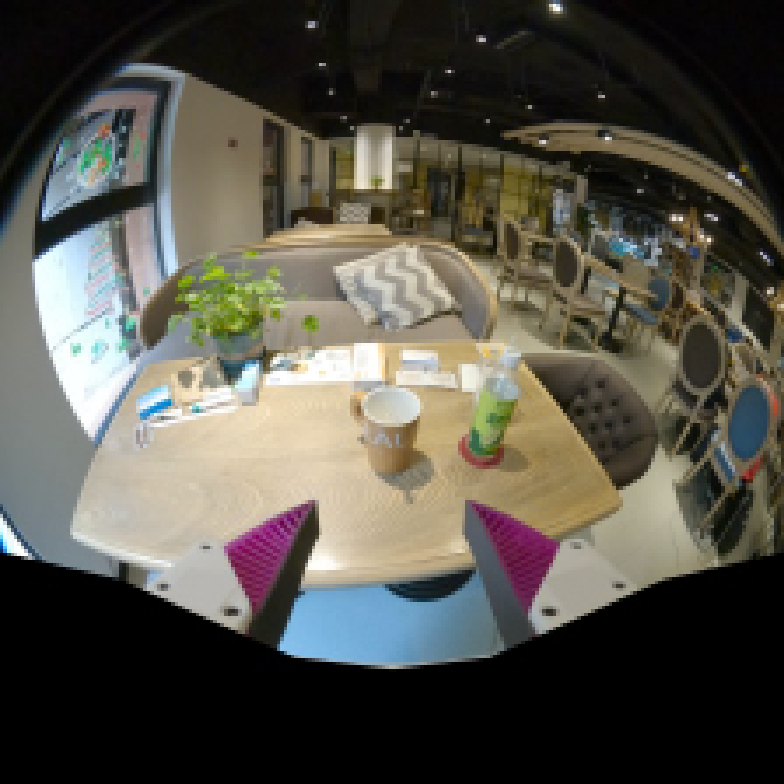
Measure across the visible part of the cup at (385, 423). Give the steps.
Actual span: about 14.1 cm
Endpoints: (385, 390), (385, 474)
Apparent span = 474 - 390 = 84 px
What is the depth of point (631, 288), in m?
2.109
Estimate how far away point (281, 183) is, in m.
3.575
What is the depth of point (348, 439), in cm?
57.5
